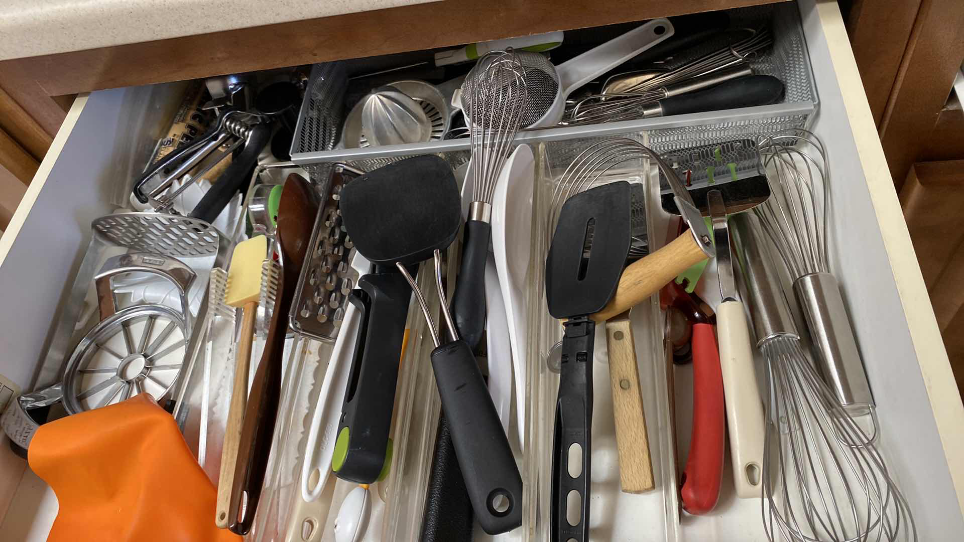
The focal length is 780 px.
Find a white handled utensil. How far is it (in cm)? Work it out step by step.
Location: (515, 258)
Endpoints: (515, 150), (520, 443)
Size in the image = √((520 − 515)² + (443 − 150)²) = 293 px
Real size ≈ 22.9 cm
Depth = focal length × real size ÷ size in the image = 780 × 22.9 ÷ 293 = 61.0 cm
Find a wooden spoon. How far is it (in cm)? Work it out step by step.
Location: (272, 356)
Endpoints: (237, 532), (304, 179)
Size in the image = √((304 − 237)² + (532 − 179)²) = 359 px
Real size ≈ 27.5 cm
Depth = focal length × real size ÷ size in the image = 780 × 27.5 ÷ 359 = 59.7 cm
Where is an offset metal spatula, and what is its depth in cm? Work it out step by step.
Location: (735, 343)
Endpoints: (717, 146), (749, 496)
Size in the image = √((749 − 717)² + (496 − 146)²) = 351 px
Real size ≈ 25.3 cm
Depth = focal length × real size ÷ size in the image = 780 × 25.3 ÷ 351 = 56.2 cm
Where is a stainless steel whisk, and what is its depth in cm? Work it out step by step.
Location: (487, 162)
Endpoints: (467, 342), (501, 52)
Size in the image = √((501 − 467)² + (342 − 52)²) = 292 px
Real size ≈ 24.3 cm
Depth = focal length × real size ÷ size in the image = 780 × 24.3 ÷ 292 = 64.9 cm
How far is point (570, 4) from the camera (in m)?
0.57
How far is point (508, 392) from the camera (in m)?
0.56
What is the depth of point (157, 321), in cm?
70.9
